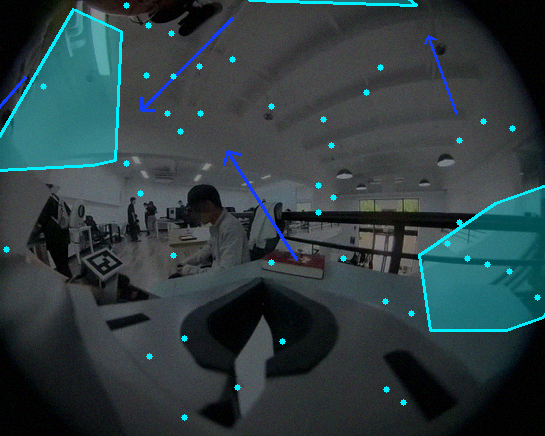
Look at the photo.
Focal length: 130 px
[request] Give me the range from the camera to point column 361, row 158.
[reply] Roughly 427 cm
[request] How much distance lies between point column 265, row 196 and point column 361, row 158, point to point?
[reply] Roughly 446 cm
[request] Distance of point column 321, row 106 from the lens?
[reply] Roughly 241 cm
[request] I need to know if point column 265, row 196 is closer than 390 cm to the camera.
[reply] Nope
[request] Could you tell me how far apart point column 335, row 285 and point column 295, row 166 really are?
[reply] Roughly 454 cm
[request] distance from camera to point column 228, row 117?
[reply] Roughly 270 cm
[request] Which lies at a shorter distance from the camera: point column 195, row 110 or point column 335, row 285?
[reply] Point column 335, row 285
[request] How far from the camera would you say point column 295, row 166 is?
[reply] Roughly 438 cm
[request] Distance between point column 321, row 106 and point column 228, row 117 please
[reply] Roughly 231 cm
